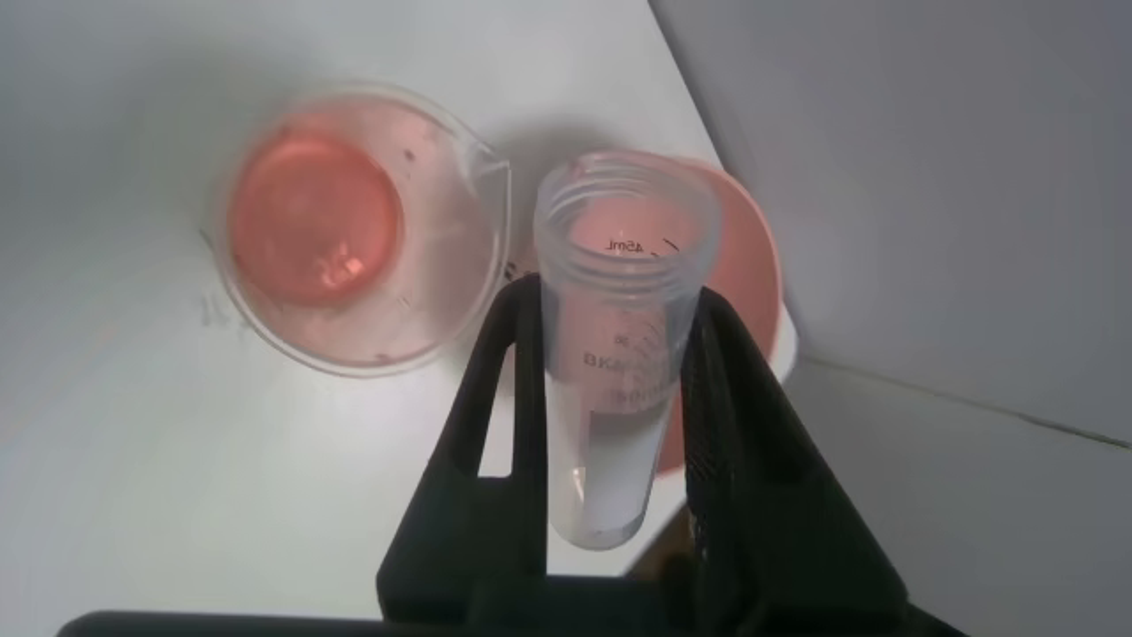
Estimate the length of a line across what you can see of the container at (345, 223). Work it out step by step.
Actual span: about 12.9 cm
Edge pixels: (293, 358), (435, 105)
Apparent span = sqrt((435 - 293)^2 + (358 - 105)^2) = 290 px
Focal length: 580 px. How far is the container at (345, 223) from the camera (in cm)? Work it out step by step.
Depth = focal length * actual span / apparent span = 580 * 12.9 / 290 = 25.8 cm
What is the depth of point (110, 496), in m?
0.221
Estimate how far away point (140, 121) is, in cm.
20.5
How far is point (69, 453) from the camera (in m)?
0.211
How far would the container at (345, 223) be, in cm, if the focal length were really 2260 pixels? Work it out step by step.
Depth = focal length * actual span / apparent span = 2260 * 12.9 / 290 = 100.5 cm
